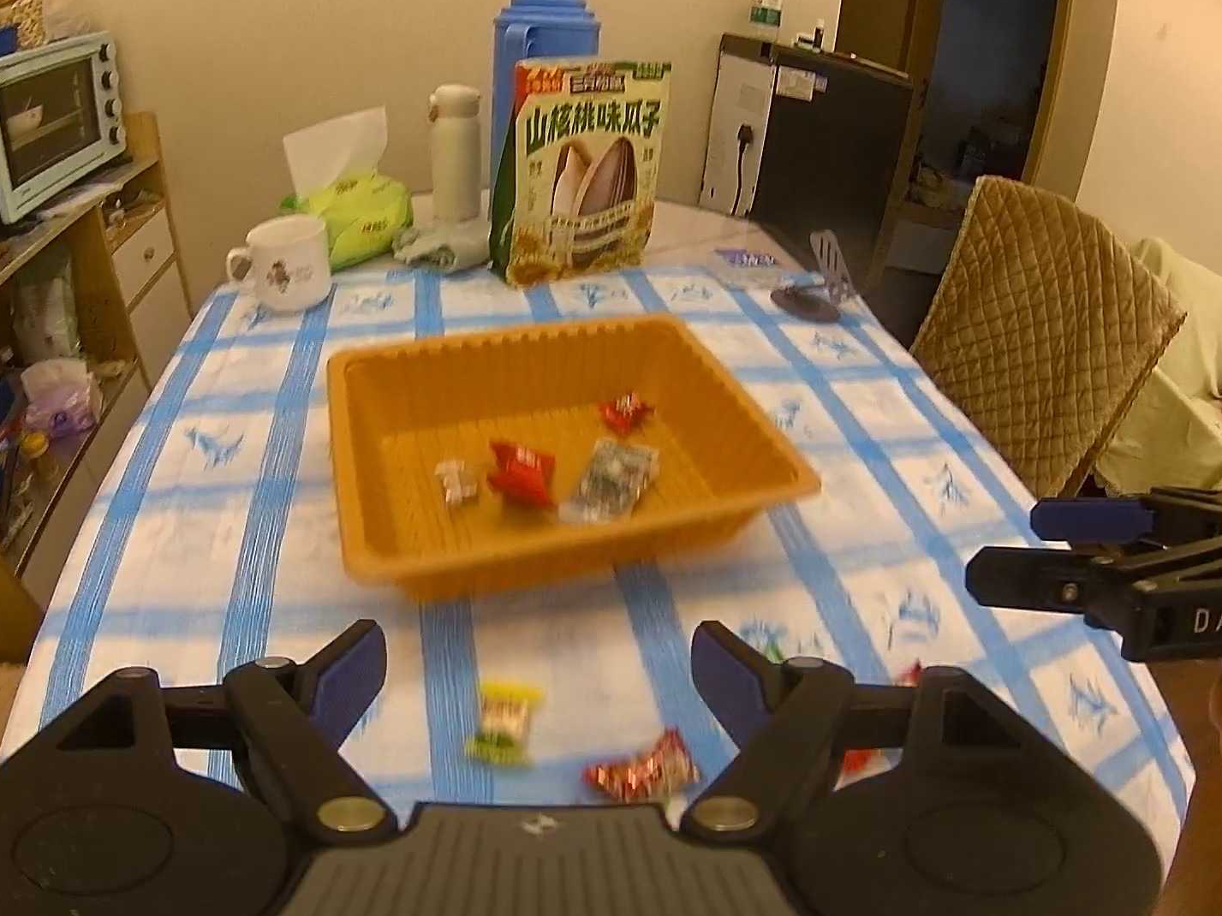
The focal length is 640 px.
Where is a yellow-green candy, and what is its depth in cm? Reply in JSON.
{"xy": [503, 720], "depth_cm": 29.8}
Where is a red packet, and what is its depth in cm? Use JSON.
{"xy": [521, 474], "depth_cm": 40.1}
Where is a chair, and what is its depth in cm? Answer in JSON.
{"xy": [1045, 337], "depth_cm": 73.7}
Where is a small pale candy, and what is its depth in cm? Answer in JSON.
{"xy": [456, 483], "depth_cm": 42.1}
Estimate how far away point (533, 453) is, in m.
0.445
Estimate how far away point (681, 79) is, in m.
1.151
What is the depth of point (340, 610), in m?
0.352
